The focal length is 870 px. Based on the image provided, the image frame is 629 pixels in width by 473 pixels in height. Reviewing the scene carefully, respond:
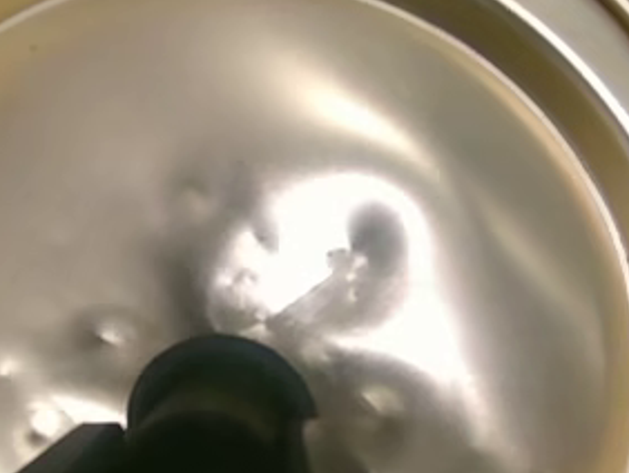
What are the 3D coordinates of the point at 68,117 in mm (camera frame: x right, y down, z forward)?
(-39, -19, 137)

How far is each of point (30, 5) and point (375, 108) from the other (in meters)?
0.055

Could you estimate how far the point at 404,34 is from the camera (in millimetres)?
135

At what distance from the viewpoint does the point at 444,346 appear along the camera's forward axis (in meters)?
0.145

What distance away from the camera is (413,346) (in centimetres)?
14.5

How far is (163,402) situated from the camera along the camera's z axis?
128 mm

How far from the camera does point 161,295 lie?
0.143 metres

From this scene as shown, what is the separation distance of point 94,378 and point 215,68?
55 millimetres

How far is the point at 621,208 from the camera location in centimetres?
13.5

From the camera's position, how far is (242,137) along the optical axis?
0.457ft

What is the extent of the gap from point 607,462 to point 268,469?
0.059 m

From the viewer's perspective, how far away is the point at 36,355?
0.144 metres

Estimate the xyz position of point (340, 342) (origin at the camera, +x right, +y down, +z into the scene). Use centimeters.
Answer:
(0.4, 1.8, 14.5)

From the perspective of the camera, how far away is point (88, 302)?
143 millimetres

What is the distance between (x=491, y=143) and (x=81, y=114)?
65 mm

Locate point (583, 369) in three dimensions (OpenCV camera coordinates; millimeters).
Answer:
(44, 22, 141)

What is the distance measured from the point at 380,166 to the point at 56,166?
0.170 ft
